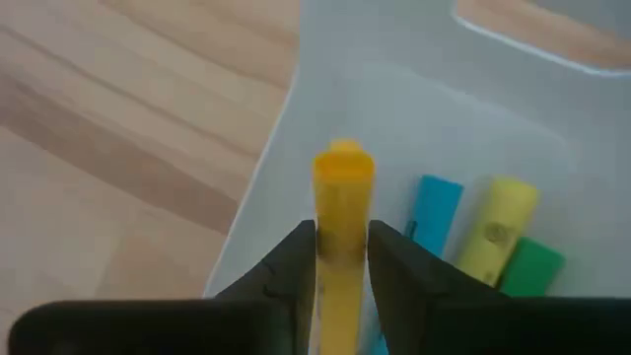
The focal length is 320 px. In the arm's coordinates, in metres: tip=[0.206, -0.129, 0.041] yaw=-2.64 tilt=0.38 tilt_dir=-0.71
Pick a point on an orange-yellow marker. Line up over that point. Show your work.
Orange-yellow marker: pixel (342, 213)
Spot straight below the gripper: (343, 233)
Error right in the image ≈ 0.000 m
Error up in the image ≈ 0.008 m
Image right, in the arm's axes = (cos(yaw), sin(yaw)) = (cos(-2.64), sin(-2.64)) = (-0.877, -0.481)
Image up, in the arm's axes = (-sin(yaw), cos(yaw)) = (0.481, -0.877)
Move = error right * image right + error up * image up = 0.000 * (-0.877, -0.481) + 0.008 * (0.481, -0.877) = (0.004, -0.007) m
New position = tip + move = (0.206, -0.129) + (0.004, -0.007) = (0.210, -0.136) m
Distance to move = sqrt(0.004^2 + (-0.007)^2) = 0.008 m
Already lined up (within 0.02 m)? 0.008 < 0.02, so yes
